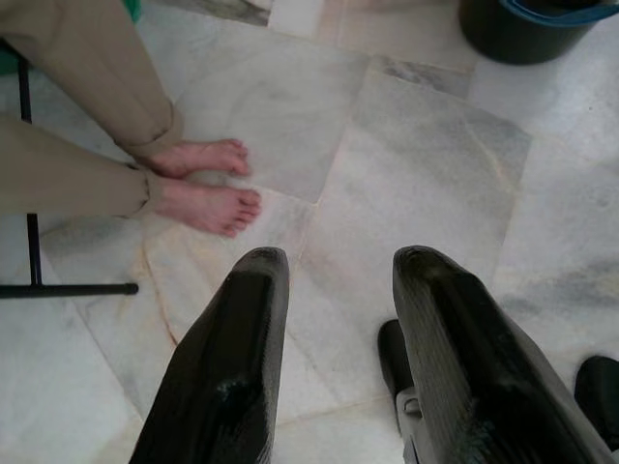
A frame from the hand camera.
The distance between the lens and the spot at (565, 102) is 68.8 centimetres.
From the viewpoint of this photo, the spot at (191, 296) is 73.5 centimetres away.
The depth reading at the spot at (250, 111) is 78.0 centimetres.
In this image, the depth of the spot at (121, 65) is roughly 48.3 centimetres.
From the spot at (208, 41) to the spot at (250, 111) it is 19.9 centimetres.
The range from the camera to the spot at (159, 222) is 76.9 centimetres.
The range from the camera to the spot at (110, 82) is 48.7 centimetres.
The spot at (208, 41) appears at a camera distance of 82.7 centimetres.
